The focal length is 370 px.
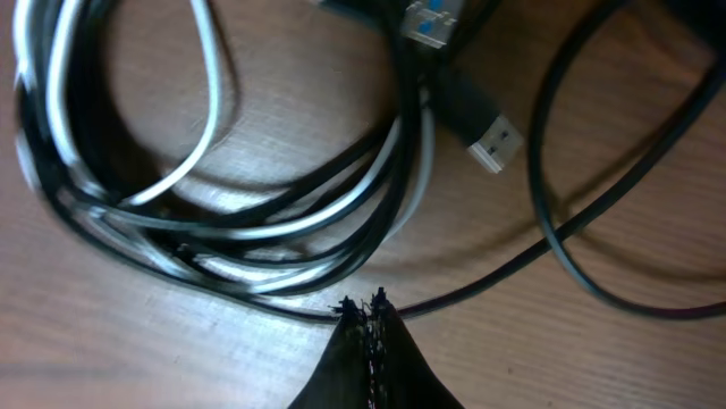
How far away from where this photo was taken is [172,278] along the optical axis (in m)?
0.141

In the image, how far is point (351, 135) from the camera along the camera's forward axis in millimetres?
128

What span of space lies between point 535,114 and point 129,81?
5.40 inches

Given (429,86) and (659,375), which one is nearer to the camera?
(429,86)

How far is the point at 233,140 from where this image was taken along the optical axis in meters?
0.128

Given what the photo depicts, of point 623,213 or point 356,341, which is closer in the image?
point 356,341

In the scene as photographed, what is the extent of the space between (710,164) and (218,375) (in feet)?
0.700

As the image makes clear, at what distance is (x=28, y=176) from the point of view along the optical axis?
0.131 metres

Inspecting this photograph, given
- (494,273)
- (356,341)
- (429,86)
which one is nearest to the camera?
(356,341)

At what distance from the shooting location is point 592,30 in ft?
0.385

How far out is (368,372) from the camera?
0.067m

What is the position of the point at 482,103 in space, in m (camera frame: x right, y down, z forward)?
(0.041, -0.033, 0.122)

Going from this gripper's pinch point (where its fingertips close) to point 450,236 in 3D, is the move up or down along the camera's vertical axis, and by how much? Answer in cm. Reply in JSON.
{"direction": "up", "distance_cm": 2.2}

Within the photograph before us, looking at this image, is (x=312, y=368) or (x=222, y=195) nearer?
(x=222, y=195)

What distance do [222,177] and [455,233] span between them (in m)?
0.089

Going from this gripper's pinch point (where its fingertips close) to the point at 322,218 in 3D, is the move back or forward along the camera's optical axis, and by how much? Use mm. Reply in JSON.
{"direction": "forward", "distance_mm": 37}

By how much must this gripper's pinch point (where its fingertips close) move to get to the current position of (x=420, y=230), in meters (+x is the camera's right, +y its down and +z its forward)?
(0.023, -0.024, 0.045)

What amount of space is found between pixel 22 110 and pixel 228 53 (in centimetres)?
6.7

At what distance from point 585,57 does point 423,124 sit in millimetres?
57

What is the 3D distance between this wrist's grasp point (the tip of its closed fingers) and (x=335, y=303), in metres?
0.057

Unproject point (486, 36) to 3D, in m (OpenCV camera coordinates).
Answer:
(0.041, -0.053, 0.118)

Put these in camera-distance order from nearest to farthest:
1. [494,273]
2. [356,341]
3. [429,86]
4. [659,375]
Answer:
[356,341] < [429,86] < [494,273] < [659,375]

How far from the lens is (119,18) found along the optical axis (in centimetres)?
11.5

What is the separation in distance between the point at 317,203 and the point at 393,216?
28 mm

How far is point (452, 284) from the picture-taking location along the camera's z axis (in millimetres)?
149

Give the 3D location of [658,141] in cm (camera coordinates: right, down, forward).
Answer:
(10.7, -2.2, 13.0)

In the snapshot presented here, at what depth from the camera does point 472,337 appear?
157mm
